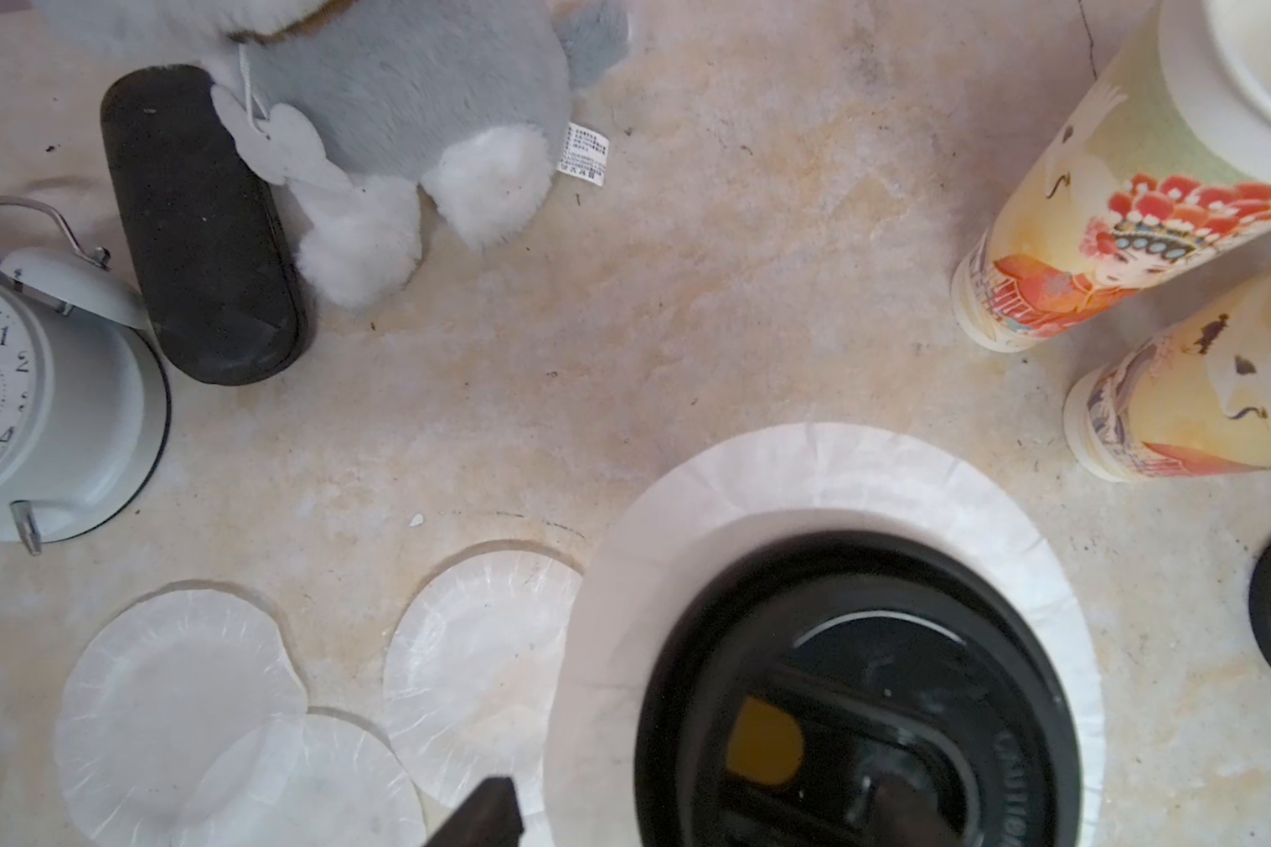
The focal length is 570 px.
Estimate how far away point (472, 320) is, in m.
0.307
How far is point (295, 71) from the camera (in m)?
0.202
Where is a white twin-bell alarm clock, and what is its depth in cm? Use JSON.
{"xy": [18, 372], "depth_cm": 24.5}
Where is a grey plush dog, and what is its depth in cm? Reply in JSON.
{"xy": [426, 79], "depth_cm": 22.5}
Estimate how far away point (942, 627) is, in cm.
10.6
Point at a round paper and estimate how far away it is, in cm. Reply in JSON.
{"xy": [180, 683], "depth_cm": 27.8}
